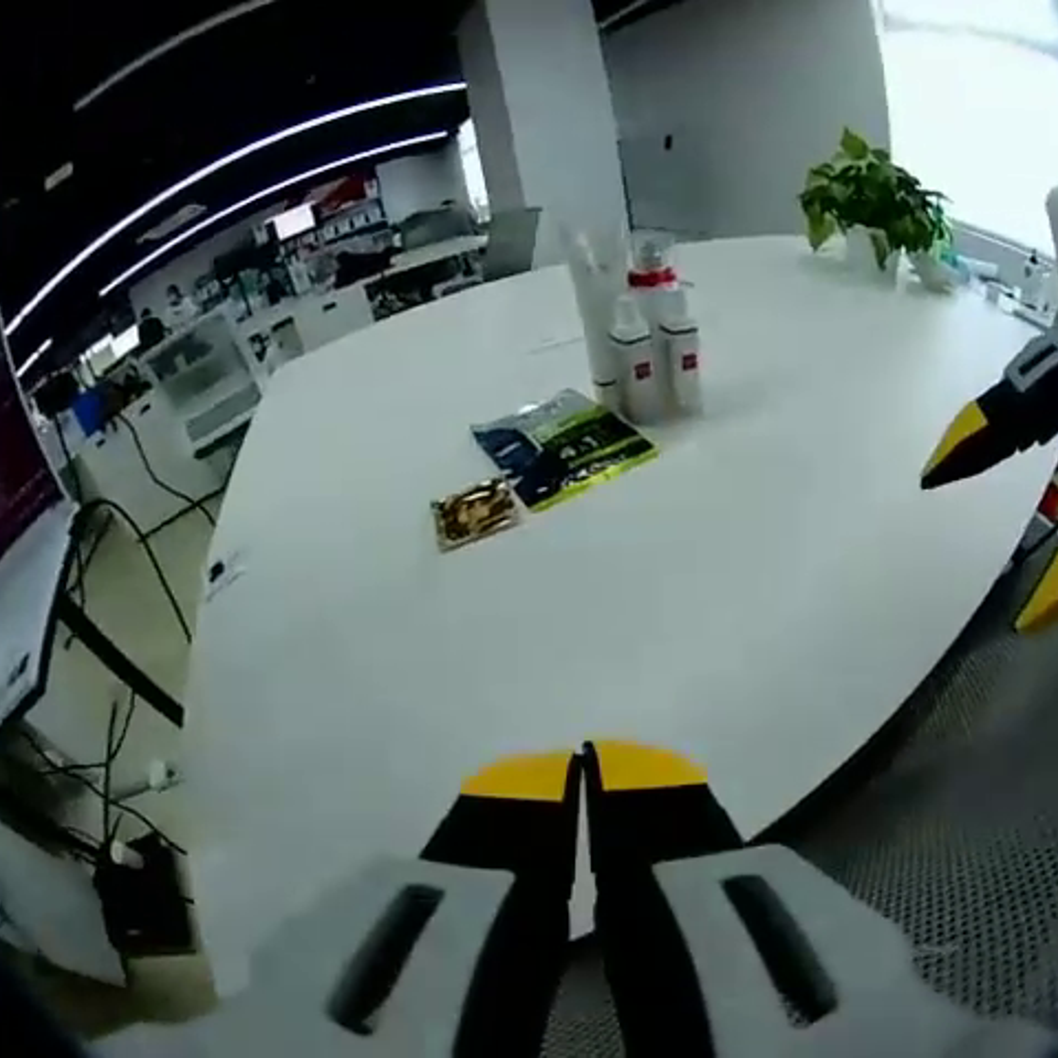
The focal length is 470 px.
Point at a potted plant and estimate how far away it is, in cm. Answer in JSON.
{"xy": [862, 197], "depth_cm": 66.4}
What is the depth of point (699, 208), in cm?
266.0
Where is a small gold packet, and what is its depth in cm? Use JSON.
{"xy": [474, 512], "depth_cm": 35.0}
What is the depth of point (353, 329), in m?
1.99
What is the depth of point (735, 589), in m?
0.26
